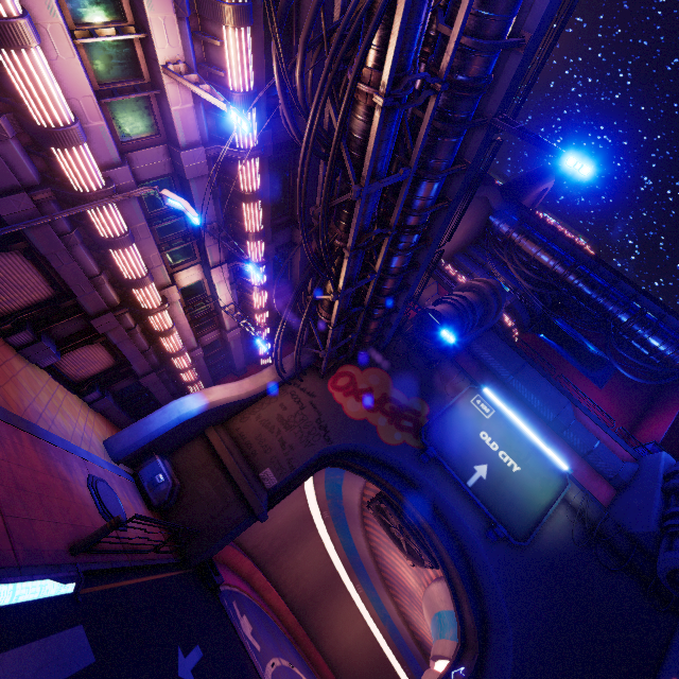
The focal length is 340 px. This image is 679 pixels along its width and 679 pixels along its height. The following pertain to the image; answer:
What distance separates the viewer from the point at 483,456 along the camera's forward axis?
19734mm

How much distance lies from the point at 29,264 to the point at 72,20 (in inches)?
259

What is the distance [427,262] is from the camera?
16188 millimetres

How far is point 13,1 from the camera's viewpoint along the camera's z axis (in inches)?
238

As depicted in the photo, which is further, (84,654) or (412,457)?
(412,457)

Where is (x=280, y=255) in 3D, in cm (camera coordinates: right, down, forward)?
(-311, -445, 1791)

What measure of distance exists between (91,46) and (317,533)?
39024mm

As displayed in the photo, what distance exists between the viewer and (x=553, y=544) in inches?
723

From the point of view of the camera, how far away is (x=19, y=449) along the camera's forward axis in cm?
805

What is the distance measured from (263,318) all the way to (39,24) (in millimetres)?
13343

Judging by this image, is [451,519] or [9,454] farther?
[451,519]

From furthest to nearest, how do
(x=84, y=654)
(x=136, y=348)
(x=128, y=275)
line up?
(x=136, y=348), (x=128, y=275), (x=84, y=654)

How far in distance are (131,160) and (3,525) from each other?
30.7ft

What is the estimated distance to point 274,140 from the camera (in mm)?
12430

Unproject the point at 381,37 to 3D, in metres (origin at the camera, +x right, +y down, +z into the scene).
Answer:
(0.95, -6.87, 7.73)

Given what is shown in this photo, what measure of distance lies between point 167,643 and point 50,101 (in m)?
14.1

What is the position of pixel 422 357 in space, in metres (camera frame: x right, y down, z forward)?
(5.78, 1.22, 23.58)

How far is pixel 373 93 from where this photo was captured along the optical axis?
8.27 meters

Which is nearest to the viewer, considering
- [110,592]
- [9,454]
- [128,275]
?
[9,454]

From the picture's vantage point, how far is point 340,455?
21.8 metres

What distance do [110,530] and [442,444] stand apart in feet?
54.3

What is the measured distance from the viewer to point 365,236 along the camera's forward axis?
12555mm

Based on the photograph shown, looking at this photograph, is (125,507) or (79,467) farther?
(125,507)
